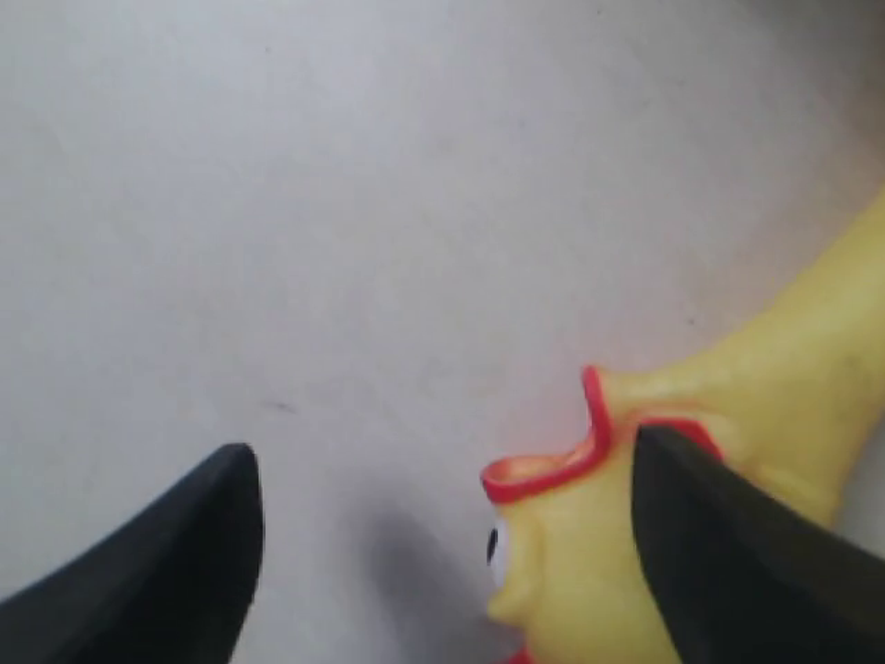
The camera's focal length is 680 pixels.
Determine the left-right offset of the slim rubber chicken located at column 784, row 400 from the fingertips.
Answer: 55 mm to the right
